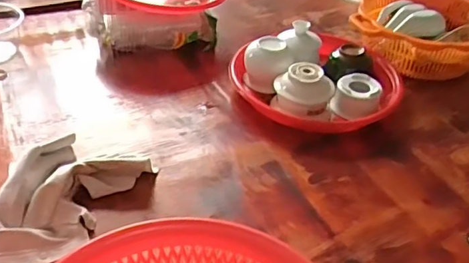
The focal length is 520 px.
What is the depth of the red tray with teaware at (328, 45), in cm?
76.1
